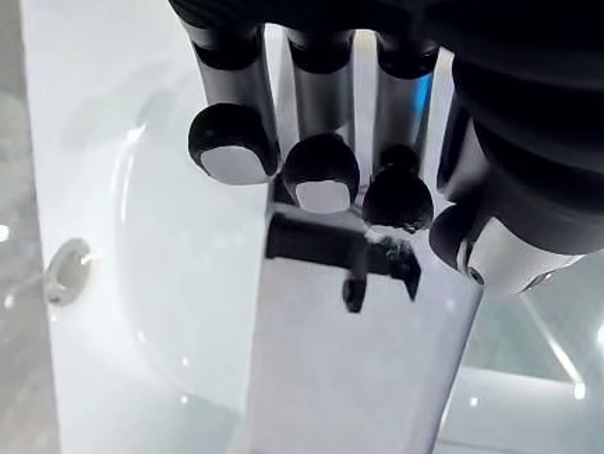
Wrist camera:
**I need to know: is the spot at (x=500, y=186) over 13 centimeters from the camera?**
no

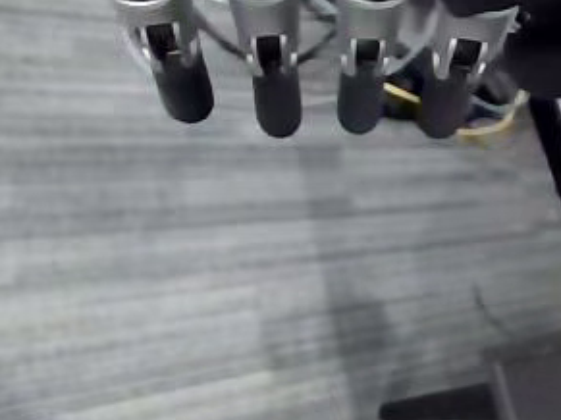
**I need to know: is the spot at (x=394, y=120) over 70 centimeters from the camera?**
yes

